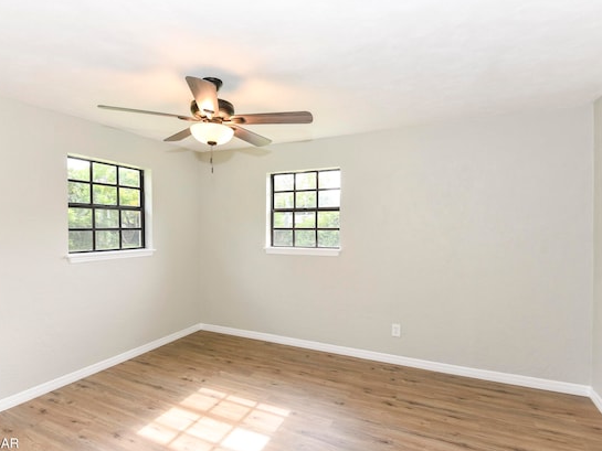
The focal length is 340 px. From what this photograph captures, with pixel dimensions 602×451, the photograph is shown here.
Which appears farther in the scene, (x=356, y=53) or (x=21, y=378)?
(x=21, y=378)

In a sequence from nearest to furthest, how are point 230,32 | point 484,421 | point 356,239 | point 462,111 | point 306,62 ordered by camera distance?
point 230,32, point 306,62, point 484,421, point 462,111, point 356,239

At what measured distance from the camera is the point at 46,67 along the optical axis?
2033 mm

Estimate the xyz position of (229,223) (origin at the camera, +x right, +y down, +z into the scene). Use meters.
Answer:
(-0.94, -0.03, 4.31)

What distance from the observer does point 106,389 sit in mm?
2791

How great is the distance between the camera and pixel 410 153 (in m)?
3.44

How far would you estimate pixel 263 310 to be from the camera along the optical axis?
413cm

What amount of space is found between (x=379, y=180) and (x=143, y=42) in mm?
2504

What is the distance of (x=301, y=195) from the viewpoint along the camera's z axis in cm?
404

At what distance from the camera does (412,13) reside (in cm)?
159

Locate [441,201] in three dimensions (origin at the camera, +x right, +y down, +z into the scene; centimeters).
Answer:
(135, -23, 333)

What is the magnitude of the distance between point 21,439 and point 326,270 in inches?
113

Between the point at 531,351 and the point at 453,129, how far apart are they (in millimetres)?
2108

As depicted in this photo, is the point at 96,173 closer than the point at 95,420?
No

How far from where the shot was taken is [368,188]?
362cm

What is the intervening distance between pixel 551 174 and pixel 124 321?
427 cm

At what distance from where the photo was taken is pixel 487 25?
1.70 m

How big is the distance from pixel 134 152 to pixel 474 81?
10.4ft

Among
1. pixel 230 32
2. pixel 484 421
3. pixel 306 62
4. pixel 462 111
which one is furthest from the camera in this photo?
pixel 462 111

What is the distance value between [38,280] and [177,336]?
6.01 feet

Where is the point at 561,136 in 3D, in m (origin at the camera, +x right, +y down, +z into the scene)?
(2.17, -0.75, 2.94)

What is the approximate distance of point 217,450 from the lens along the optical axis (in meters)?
2.09

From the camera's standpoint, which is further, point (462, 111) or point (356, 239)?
point (356, 239)
